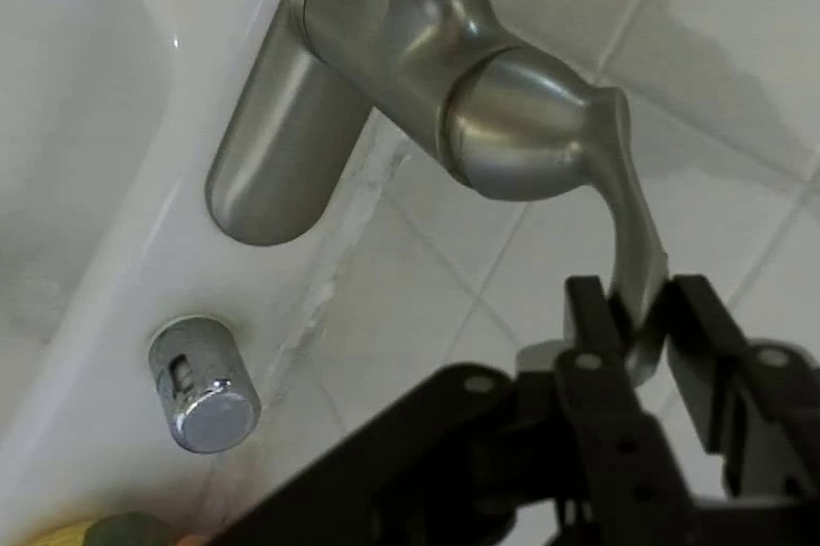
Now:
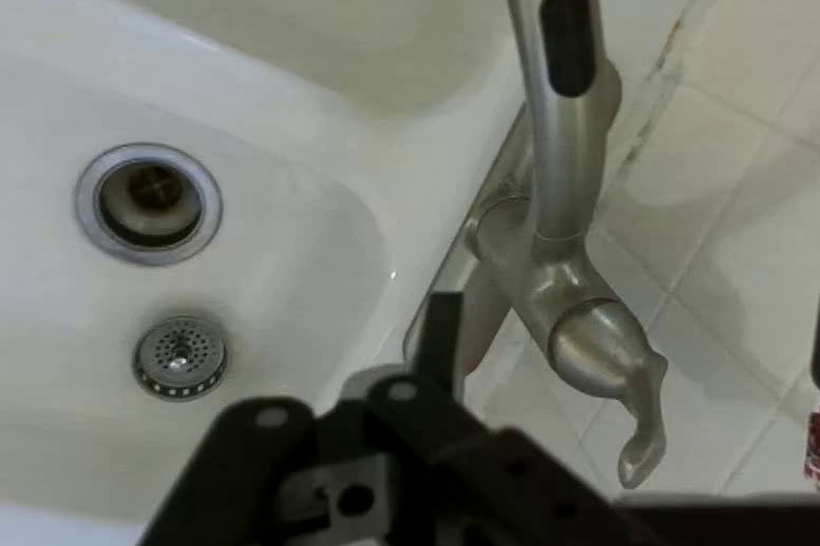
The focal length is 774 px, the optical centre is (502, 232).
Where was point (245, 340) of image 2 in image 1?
out of view
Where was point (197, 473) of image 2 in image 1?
on the gripper
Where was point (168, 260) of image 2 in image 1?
out of view
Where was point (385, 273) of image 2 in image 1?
[167, 83]
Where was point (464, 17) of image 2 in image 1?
out of view
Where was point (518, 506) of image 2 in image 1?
on the gripper
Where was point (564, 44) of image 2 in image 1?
out of view
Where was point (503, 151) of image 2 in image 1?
out of view
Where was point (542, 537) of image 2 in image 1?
on the gripper
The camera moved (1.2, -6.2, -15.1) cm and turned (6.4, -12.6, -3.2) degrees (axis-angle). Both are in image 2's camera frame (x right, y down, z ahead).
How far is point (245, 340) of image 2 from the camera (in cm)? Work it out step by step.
In image 1: out of view, so can't triangulate
Estimated depth ≈ 71.5 cm
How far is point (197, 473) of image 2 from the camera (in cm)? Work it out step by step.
In image 1: it moves with the camera, so can't triangulate
Estimated depth ≈ 9.9 cm
